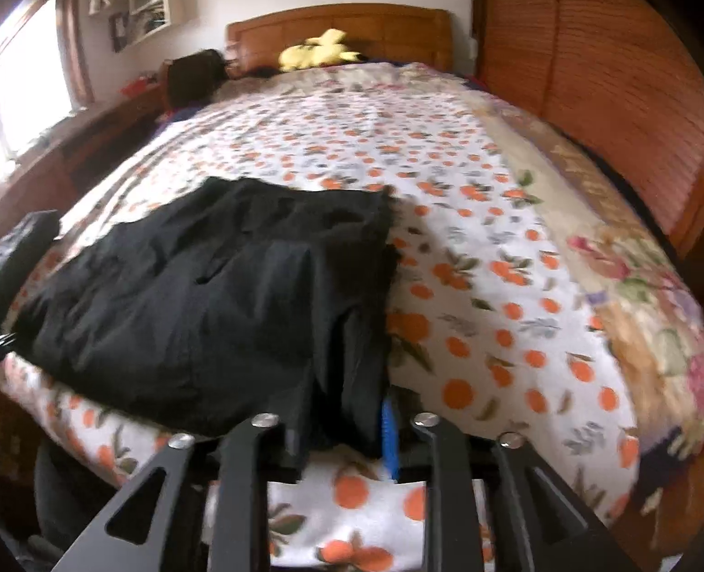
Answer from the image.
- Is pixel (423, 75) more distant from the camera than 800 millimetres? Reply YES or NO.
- YES
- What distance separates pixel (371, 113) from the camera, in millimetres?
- 667 millimetres.
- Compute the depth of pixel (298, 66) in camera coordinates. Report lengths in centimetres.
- Approximately 127.6 centimetres.
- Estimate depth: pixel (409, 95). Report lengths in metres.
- It's about 0.856 metres away.
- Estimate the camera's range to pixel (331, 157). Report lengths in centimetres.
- Roughly 46.5 centimetres from the viewpoint.
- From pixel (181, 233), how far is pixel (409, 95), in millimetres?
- About 973 millimetres, straight-line.
